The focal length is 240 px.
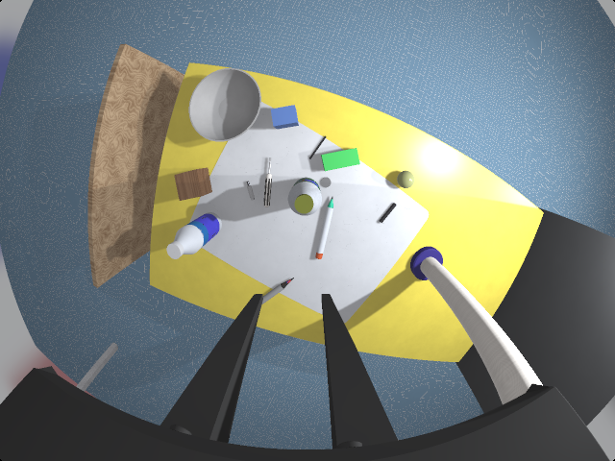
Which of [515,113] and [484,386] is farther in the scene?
[515,113]

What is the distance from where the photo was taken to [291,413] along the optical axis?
1.812 m

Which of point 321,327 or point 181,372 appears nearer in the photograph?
point 321,327

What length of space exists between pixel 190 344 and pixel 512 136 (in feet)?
8.929

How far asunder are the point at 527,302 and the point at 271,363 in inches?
64.28

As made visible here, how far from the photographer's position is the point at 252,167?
1.665 feet

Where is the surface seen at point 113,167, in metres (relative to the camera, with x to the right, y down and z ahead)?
(-0.510, -0.166, 0.468)

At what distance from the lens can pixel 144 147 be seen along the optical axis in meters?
0.573

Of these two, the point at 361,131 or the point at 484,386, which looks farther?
the point at 484,386

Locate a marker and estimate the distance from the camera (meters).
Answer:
(325, 230), 0.531 meters

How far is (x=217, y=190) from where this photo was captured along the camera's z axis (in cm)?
52.4

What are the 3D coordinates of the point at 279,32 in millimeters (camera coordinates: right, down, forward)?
(-148, -1034, 935)

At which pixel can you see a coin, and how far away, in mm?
[325, 181], 513 mm

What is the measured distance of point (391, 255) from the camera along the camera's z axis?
1.854 ft

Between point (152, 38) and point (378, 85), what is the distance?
1.395 m

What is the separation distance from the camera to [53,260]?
1.403m

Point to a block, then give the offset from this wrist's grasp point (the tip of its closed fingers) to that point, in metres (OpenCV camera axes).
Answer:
(340,159), offset (0.077, -0.182, 0.350)

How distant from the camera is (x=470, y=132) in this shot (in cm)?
106.2

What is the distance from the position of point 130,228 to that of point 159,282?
212 millimetres

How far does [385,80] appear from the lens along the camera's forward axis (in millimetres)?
1008

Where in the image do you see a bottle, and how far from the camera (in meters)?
[305, 200], 0.371 meters

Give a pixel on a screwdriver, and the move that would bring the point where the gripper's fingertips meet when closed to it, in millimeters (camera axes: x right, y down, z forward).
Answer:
(267, 187), offset (-78, -129, 381)
